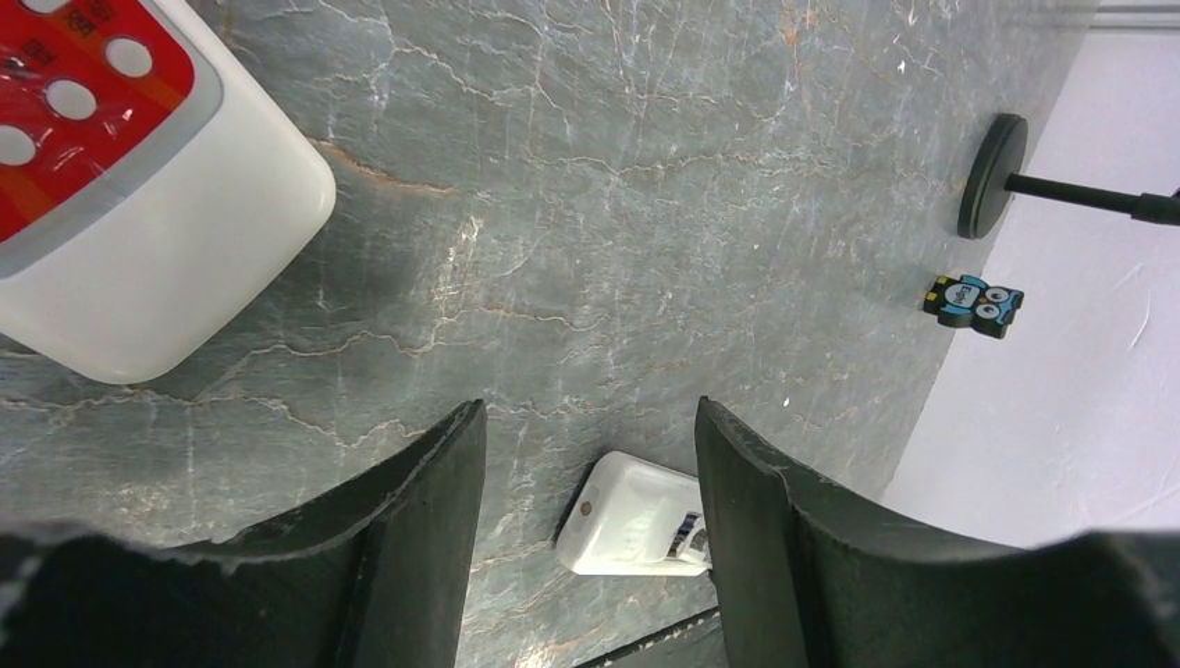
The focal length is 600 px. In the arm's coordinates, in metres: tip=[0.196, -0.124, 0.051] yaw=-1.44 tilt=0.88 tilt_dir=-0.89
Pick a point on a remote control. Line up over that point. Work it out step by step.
Remote control: at (170, 184)
Where the gripper would land: (482, 354)
Gap right in the picture: about -0.067 m
Gap up in the picture: about 0.063 m
Picture right, in the arm's axes = (cos(yaw), sin(yaw)) = (cos(-1.44), sin(-1.44)) = (0.130, -0.991)
Picture up, in the arm's axes = (-sin(yaw), cos(yaw)) = (0.991, 0.130)
Move = gap right * picture right + gap up * picture up = -0.067 * (0.130, -0.991) + 0.063 * (0.991, 0.130) = (0.054, 0.075) m
Target = tip + move = (0.196, -0.124) + (0.054, 0.075) = (0.250, -0.049) m
Distance to move = sqrt(0.054^2 + 0.075^2) = 0.092 m
Lined up to begin with (within 0.02 m)? 0.092 >= 0.02, so no
